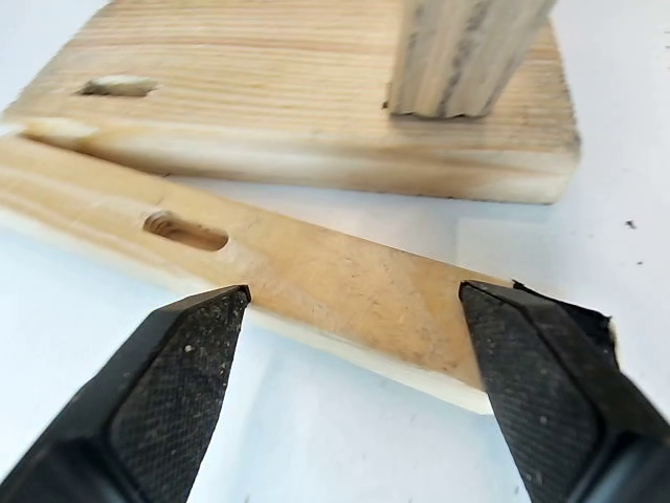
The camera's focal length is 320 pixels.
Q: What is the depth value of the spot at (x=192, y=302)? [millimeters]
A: 77 millimeters from the camera.
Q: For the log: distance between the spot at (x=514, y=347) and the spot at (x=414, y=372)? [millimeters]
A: 32 millimeters
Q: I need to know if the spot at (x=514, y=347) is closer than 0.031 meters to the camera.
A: no
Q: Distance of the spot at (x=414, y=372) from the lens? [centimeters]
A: The spot at (x=414, y=372) sits about 9.3 centimeters away.
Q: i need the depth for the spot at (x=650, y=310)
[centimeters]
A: Maybe 10.9 centimeters.
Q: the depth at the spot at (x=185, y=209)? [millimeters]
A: Estimated at 118 millimeters.
